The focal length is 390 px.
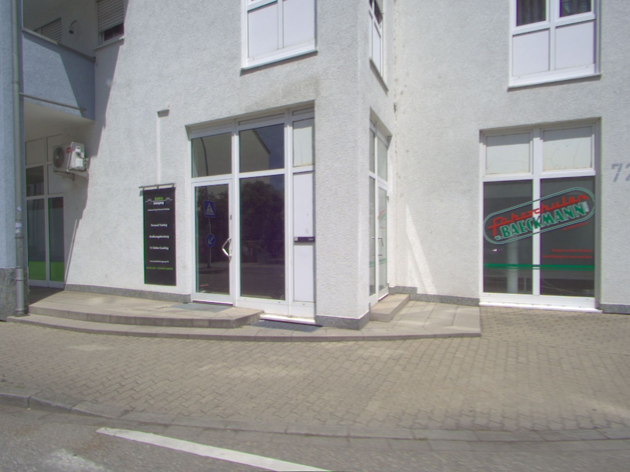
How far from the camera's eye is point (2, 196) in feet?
22.6

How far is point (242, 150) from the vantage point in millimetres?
6770

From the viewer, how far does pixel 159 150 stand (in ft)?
24.4

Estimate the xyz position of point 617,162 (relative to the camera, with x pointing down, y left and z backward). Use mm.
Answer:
(-1230, -5253, -6918)

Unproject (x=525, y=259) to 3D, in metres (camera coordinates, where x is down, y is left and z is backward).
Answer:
(0.44, -4.02, -7.53)

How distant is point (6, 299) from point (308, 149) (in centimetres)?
598

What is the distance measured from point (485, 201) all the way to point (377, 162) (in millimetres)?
2480

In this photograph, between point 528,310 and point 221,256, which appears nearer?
point 528,310

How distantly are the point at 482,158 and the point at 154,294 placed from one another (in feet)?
22.8

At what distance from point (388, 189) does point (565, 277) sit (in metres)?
3.61

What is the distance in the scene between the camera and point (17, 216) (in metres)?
6.88

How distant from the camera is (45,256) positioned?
9642 mm

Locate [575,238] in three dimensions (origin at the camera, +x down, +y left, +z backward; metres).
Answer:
(0.04, -4.76, -7.22)

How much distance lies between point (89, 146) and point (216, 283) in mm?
4195

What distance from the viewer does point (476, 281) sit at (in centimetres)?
772

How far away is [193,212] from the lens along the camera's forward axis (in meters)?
7.21

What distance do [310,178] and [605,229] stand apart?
531cm

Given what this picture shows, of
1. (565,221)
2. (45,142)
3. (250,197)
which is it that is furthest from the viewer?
(250,197)

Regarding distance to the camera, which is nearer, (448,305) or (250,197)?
(448,305)

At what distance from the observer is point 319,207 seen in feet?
19.3

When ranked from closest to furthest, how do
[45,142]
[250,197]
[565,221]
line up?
[565,221] → [45,142] → [250,197]

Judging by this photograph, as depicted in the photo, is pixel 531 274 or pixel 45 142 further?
pixel 45 142

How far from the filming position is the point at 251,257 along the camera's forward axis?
10746 mm
